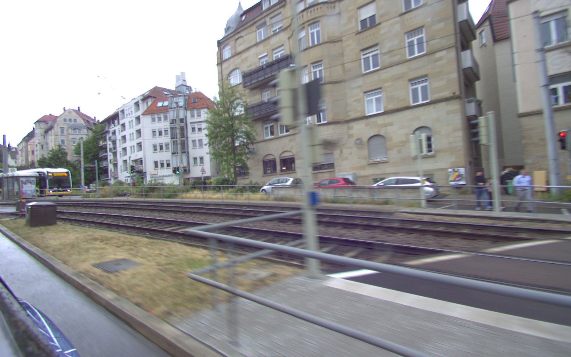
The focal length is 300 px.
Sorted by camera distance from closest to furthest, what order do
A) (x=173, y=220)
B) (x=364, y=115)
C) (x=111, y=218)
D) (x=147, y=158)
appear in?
1. (x=173, y=220)
2. (x=111, y=218)
3. (x=364, y=115)
4. (x=147, y=158)

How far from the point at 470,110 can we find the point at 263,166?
18704 mm

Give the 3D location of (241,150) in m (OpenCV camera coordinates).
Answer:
(-4.02, -2.71, 30.15)

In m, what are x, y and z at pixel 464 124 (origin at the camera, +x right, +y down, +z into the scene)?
(12.29, -3.48, 19.90)

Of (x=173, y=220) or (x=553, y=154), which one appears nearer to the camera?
(x=173, y=220)

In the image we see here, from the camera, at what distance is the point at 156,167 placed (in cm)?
5997

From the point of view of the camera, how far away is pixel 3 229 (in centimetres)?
944

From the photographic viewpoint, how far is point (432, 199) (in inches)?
410

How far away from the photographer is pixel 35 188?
101ft

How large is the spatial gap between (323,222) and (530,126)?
15279 millimetres

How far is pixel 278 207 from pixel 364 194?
414 cm

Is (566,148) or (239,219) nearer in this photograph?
(239,219)

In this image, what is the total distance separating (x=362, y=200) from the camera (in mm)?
14176

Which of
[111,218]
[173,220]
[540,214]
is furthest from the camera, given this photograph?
[111,218]

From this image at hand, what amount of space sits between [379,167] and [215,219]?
591 inches

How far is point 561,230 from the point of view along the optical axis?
7.33 metres

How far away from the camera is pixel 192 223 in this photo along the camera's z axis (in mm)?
10415

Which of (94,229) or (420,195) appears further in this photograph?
(420,195)

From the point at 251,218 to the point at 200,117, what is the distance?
47.9 metres

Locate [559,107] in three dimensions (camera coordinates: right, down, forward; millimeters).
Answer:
(15068, -3687, 16030)

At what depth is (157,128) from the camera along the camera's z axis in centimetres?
5712

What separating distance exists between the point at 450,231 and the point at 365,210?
4.04 metres

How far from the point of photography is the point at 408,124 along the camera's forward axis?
21302mm
